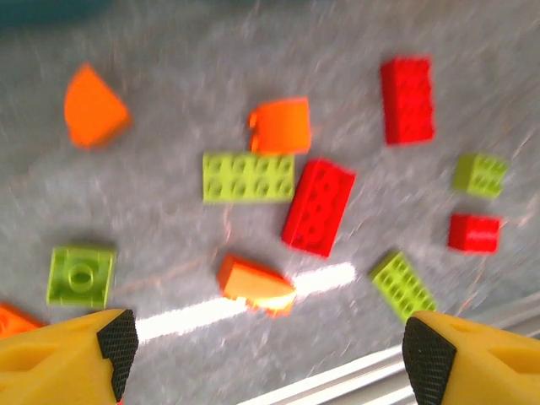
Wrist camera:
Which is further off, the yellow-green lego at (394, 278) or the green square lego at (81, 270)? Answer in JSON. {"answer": "yellow-green lego"}
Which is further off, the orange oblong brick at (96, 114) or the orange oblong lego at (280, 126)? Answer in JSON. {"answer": "orange oblong lego"}
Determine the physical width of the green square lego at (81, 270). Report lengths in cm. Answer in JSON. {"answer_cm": 3.3}
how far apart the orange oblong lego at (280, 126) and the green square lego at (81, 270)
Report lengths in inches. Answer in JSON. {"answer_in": 5.9}
